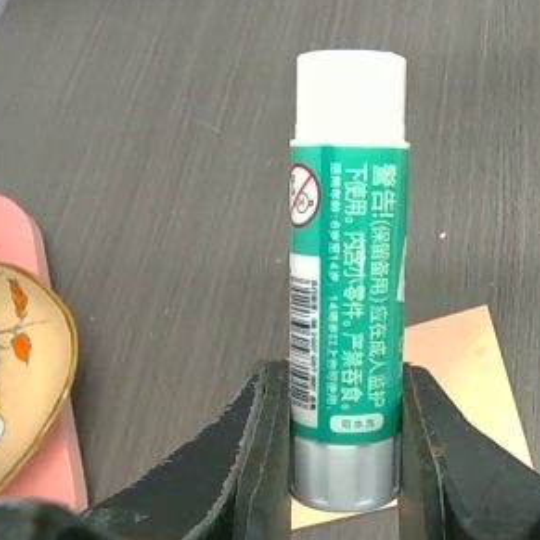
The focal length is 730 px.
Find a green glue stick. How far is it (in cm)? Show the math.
Position in the image: (349, 149)
Opposite edges: (339, 509), (353, 51)
Size in pixels = √((353 − 339)² + (509 − 51)²) = 458 px
Actual size ≈ 7.3 cm
Distance from the camera = focal length × actual size ÷ size in pixels = 730 × 7.3 ÷ 458 = 11.6 cm
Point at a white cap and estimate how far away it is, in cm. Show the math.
Position in the image: (349, 88)
Opposite edges: (298, 96), (404, 99)
Size in pixels = √((404 − 298)² + (99 − 96)²) = 106 px
Actual size ≈ 1.7 cm
Distance from the camera = focal length × actual size ÷ size in pixels = 730 × 1.7 ÷ 106 = 11.7 cm
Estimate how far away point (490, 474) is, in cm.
8.8
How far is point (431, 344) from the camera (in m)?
0.463
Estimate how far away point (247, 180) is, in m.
0.578
